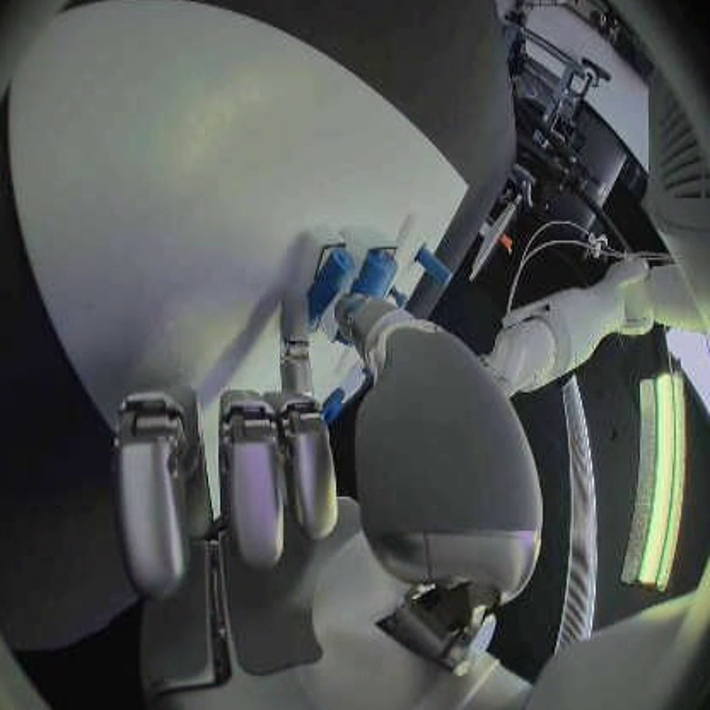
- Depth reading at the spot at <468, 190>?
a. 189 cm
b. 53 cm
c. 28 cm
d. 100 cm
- c. 28 cm
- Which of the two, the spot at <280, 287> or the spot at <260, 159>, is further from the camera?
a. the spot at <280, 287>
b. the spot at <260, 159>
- a. the spot at <280, 287>
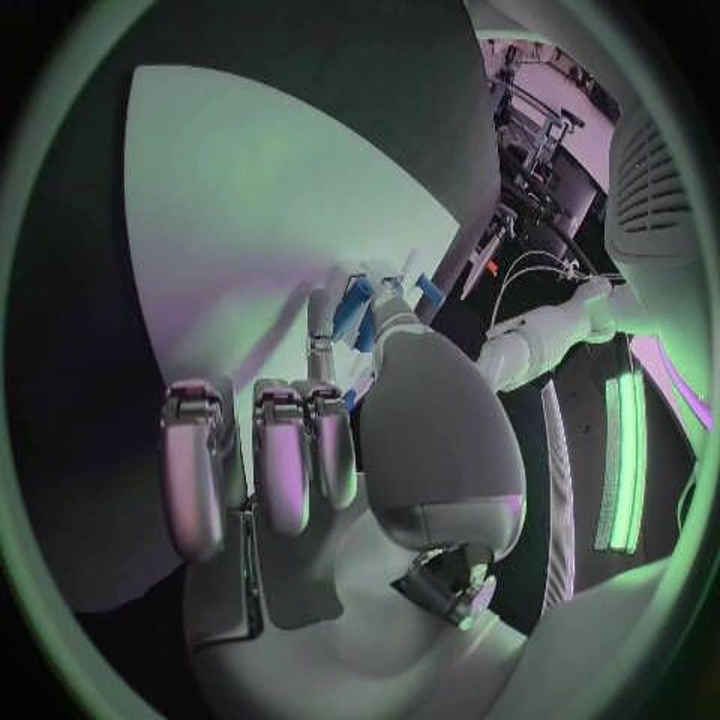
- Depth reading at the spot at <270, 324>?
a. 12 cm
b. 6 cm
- a. 12 cm
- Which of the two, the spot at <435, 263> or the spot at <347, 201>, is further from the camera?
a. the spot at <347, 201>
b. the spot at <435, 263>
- b. the spot at <435, 263>
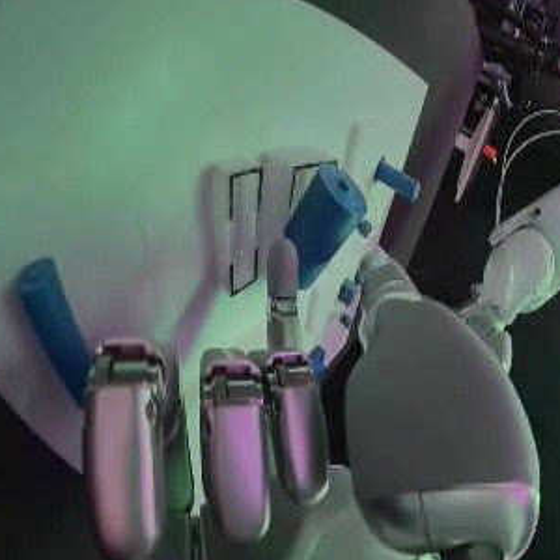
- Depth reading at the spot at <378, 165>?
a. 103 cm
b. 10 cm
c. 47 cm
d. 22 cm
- d. 22 cm
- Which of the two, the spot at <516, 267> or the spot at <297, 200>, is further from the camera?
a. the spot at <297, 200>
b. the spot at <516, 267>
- b. the spot at <516, 267>
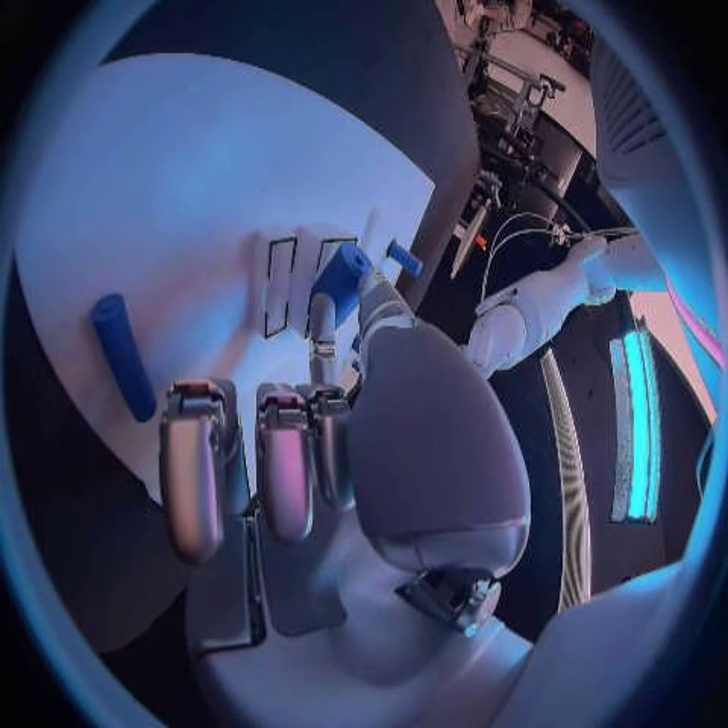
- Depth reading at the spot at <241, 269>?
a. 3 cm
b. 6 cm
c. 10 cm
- c. 10 cm
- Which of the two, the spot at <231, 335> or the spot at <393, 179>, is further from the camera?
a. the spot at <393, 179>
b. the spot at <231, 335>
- a. the spot at <393, 179>
